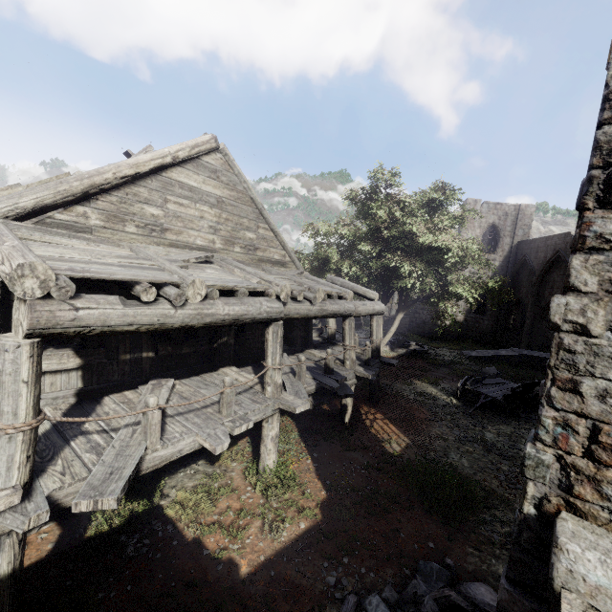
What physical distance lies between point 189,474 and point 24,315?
5546mm

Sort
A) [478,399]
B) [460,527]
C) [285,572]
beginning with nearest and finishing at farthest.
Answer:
[285,572]
[460,527]
[478,399]

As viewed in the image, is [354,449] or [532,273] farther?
[532,273]

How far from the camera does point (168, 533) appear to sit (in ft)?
18.8

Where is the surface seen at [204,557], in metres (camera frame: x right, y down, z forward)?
(-1.76, 4.36, 5.30)

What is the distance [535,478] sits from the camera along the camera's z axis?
2656 mm

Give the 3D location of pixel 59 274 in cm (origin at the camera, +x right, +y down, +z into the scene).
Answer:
(-314, -40, 390)

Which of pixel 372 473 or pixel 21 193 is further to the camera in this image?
pixel 372 473

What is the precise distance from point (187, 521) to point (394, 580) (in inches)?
154

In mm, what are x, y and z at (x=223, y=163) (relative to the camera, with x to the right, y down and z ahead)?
(-2232, -3832, 8258)

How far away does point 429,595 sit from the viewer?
4555 millimetres

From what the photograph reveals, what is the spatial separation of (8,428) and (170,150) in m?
6.12

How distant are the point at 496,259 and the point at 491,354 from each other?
1146 cm

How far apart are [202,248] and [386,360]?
849 centimetres

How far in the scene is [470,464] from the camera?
348 inches

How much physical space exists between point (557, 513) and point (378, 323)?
1010 cm

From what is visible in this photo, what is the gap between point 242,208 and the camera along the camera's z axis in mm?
9016

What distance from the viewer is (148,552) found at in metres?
5.32

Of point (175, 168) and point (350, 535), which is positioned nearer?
point (350, 535)

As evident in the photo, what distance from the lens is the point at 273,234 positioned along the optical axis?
33.4 ft

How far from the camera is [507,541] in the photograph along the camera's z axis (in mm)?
6172

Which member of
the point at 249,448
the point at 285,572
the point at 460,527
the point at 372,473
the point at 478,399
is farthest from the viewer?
the point at 478,399

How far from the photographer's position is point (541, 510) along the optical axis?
263 centimetres
